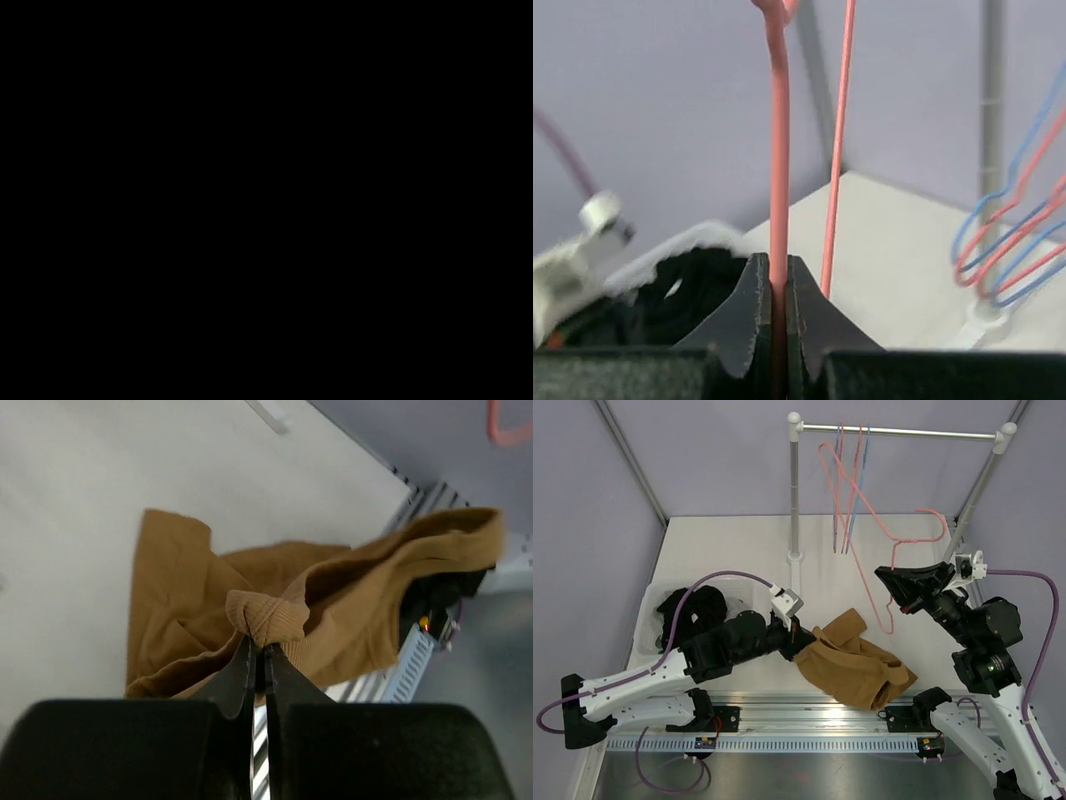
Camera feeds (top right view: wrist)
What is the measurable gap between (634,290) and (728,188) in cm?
35.5

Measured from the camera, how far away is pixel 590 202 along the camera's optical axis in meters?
0.30

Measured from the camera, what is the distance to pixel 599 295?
308 millimetres

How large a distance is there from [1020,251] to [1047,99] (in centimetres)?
24.7

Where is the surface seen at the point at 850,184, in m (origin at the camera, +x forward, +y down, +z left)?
(1.089, -0.036, -0.114)

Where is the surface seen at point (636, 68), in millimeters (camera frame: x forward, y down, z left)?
(810, -226, 279)

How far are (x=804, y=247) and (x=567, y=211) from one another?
1.409 feet

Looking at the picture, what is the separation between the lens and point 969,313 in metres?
0.66

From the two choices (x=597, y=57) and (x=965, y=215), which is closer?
(x=597, y=57)

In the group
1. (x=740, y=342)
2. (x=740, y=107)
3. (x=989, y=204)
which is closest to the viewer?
(x=740, y=342)

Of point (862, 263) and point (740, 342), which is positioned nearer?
point (740, 342)

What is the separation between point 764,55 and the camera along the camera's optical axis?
0.96 meters

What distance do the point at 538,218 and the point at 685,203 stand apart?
0.27 m

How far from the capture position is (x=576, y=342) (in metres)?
0.29

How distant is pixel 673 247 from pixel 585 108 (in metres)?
0.28

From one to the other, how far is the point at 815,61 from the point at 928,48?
289 mm

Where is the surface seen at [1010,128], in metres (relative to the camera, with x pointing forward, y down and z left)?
(0.754, -0.112, -0.328)

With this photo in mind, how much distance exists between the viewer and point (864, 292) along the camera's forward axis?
0.78 metres

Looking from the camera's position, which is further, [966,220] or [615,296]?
[966,220]

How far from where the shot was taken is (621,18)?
2.532ft

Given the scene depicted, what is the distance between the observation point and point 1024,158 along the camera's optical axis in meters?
0.76

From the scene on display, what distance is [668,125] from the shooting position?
2.877ft

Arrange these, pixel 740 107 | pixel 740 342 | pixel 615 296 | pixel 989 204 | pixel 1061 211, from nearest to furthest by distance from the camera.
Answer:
pixel 740 342, pixel 615 296, pixel 989 204, pixel 1061 211, pixel 740 107
